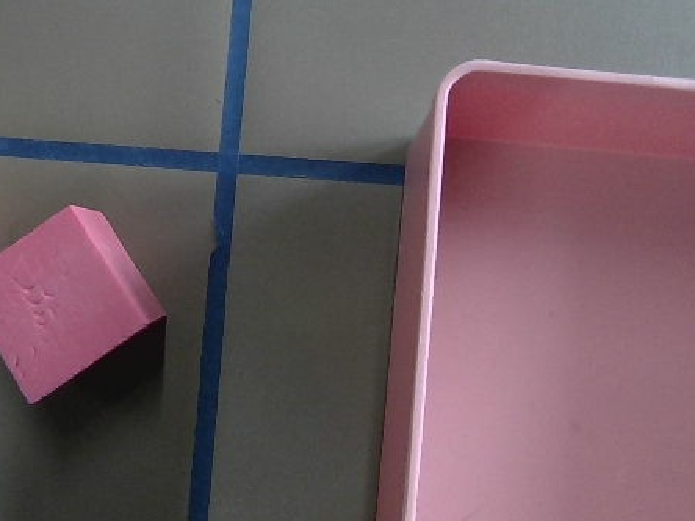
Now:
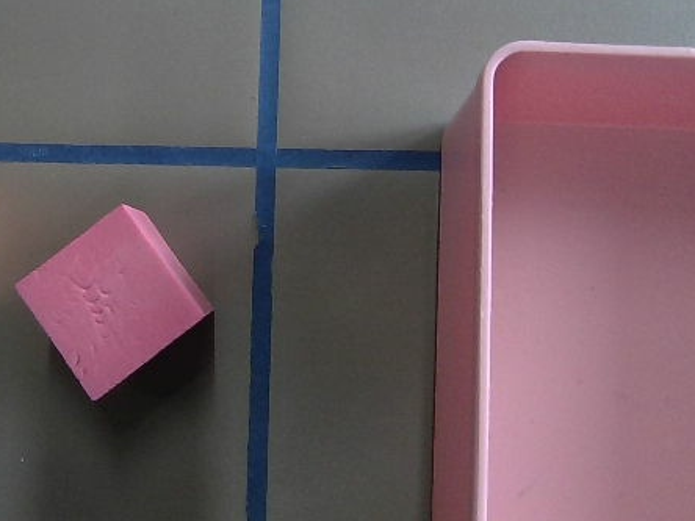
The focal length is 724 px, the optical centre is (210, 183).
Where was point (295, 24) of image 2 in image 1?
[264, 27]
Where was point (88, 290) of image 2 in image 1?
[31, 290]
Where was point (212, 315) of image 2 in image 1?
[163, 320]
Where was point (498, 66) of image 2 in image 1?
[453, 85]
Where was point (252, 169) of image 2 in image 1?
[213, 174]
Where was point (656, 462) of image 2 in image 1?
[606, 494]
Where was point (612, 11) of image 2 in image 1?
[590, 30]
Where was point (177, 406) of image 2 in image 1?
[124, 410]
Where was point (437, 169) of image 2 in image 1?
[400, 184]
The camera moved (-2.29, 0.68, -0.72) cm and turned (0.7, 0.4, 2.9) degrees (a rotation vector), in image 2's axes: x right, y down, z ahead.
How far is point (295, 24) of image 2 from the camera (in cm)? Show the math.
In image 1: (264, 27)
Lens distortion: small
Without the rotation = (264, 27) rotated by (-0.7, -0.4, -2.9) degrees = (251, 34)
Shift in x = 251 - 295 = -44 px
Pixels from centre = 251 - 210 = 41 px
Depth = (focal length · move right - pixels from centre · move ahead) / shift = (724 · (-2.29) - 41 · (-0.72)) / (-44) = (-1657.96 - (-29.52)) / (-44) = -1628.44 / (-44) = 37.0 cm
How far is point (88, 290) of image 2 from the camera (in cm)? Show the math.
In image 1: (31, 290)
Lens distortion: small
Without the rotation = (31, 290) rotated by (-0.7, -0.4, -2.9) degrees = (31, 308)
Shift in x = 31 - 88 = -57 px
Pixels from centre = 31 - 210 = -179 px
Depth = (focal length · move right - pixels from centre · move ahead) / shift = (724 · (-2.29) - (-179) · (-0.72)) / (-57) = (-1657.96 - 128.88) / (-57) = -1786.84 / (-57) = 31.3 cm
